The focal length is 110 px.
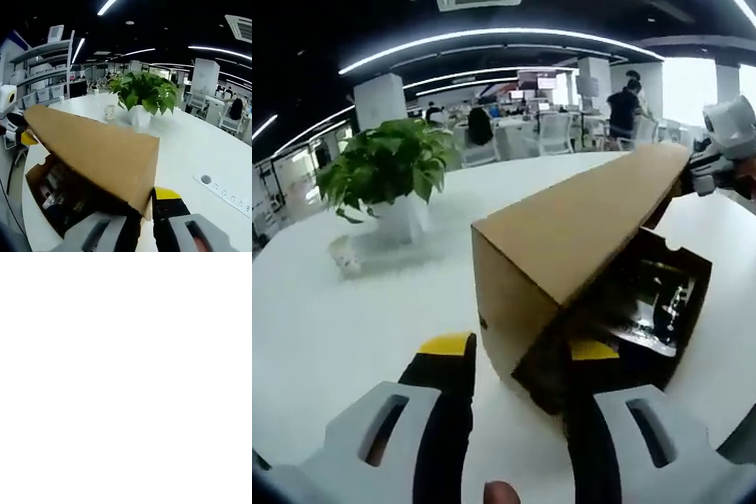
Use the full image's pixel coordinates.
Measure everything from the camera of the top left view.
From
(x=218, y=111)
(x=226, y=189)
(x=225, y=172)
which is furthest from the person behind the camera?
(x=218, y=111)

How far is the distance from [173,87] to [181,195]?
500 millimetres

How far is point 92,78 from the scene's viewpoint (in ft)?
19.161

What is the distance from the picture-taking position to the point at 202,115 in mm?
2585

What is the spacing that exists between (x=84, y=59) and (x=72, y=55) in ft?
3.089

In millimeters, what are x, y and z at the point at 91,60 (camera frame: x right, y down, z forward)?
(-2209, -3806, 5495)

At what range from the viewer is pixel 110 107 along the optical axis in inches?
26.57

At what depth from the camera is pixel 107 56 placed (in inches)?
213.95

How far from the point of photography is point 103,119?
0.691 metres

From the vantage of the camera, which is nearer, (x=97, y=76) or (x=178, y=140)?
(x=178, y=140)

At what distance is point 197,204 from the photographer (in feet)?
0.634

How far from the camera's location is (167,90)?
0.493m

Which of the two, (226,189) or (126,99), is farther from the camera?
(126,99)

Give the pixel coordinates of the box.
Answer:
[39,181]

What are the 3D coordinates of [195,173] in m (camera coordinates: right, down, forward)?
(0.229, 0.163, 0.297)

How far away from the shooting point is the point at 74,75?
5422 millimetres

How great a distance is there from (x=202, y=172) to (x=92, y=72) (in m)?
6.724

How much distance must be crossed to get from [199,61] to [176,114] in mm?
5162
